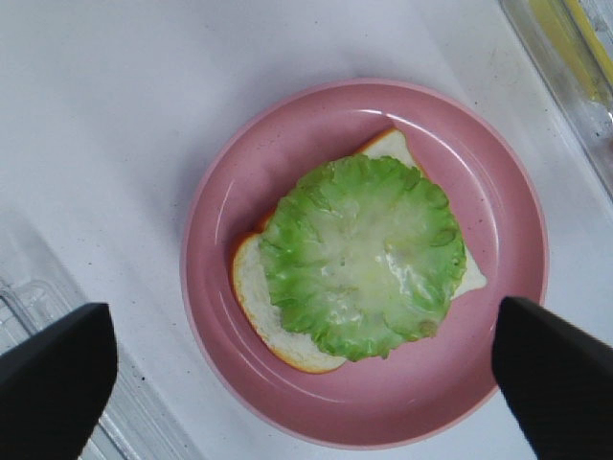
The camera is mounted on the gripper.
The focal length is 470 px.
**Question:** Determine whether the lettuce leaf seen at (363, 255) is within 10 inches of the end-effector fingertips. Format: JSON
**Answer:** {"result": true}

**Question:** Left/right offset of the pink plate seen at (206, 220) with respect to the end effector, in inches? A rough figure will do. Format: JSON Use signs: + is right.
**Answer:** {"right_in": -2}

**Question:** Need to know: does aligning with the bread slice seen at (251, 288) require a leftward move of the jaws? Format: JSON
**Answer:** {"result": true}

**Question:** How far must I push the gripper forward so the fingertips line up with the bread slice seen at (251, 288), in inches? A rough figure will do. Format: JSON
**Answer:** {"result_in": 5}

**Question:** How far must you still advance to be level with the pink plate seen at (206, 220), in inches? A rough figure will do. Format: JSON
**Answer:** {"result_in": 6}

